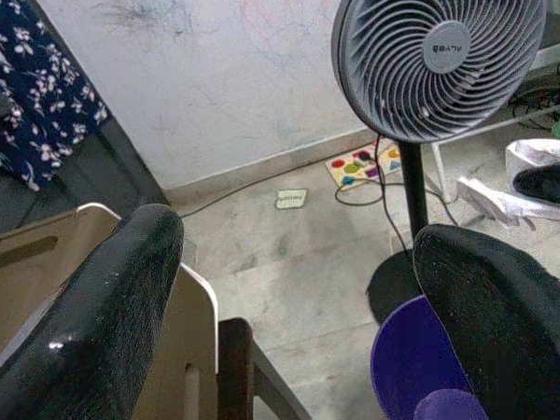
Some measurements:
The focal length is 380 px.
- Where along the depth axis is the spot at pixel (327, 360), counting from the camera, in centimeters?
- 92.0 cm
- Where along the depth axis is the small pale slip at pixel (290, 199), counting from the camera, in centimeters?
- 136.5 cm
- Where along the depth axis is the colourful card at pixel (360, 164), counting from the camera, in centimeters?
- 139.1 cm
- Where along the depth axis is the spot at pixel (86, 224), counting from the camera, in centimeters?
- 37.1 cm
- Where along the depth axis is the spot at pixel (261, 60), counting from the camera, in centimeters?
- 125.0 cm
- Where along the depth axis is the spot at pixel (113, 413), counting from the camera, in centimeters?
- 6.5 cm
